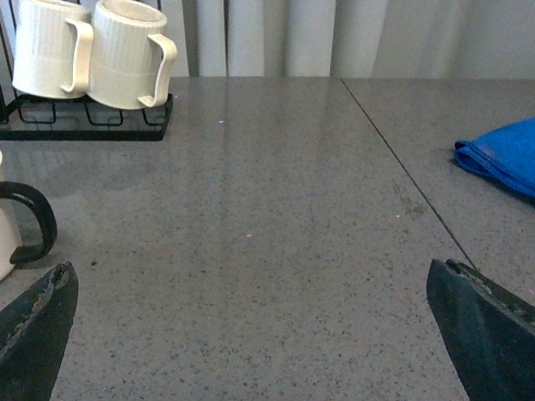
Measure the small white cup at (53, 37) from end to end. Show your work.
Physical size: about 10.1 cm
Endpoints: (49, 97), (57, 0)
Size in pixels = sqrt((57 - 49)^2 + (97 - 0)^2) = 97 px
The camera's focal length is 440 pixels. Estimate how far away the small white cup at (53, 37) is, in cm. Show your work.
Distance from the camera = focal length * physical size / size in pixels = 440 * 10.1 / 97 = 45.8 cm
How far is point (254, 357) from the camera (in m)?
0.262
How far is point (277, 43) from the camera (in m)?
0.734
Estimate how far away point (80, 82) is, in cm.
46.3
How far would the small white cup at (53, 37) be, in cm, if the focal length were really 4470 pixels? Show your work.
Distance from the camera = focal length * physical size / size in pixels = 4470 * 10.1 / 97 = 465.4 cm
